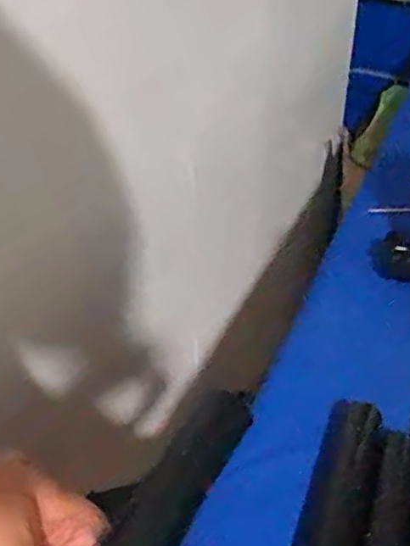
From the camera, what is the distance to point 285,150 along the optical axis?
1.118 meters

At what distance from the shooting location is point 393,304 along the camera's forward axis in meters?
0.509

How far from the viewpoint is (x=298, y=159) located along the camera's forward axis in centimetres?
114.9

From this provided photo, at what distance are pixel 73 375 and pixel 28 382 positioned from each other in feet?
0.252

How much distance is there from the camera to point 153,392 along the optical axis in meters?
0.925

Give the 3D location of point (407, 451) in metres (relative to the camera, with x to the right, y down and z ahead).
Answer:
(0.111, 0.098, 0.326)

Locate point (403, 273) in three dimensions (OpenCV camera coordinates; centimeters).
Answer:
(16.6, 0.1, 51.5)

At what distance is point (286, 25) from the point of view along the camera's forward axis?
43.25 inches

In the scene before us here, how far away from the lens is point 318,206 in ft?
4.047

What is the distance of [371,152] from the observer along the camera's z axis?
3.740 ft

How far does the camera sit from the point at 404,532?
292 mm

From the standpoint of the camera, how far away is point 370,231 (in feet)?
1.832

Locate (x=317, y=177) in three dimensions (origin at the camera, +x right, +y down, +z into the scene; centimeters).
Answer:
(21.4, -17.2, 119.8)
